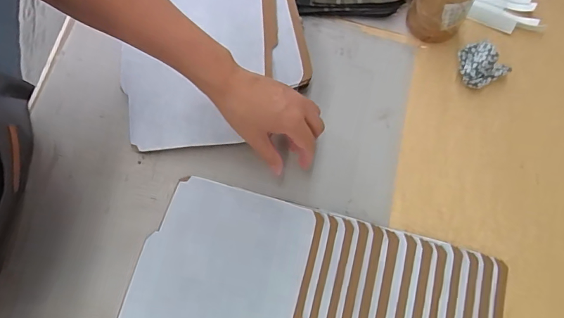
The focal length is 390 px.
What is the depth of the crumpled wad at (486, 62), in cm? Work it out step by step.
Edges: (460, 74), (498, 52)
True span ≈ 5.3 cm
Apparent span = √((498 − 460)² + (74 − 52)²) = 44 px
Distance = focal length × true span / apparent span = 390 × 5.3 / 44 = 47.0 cm
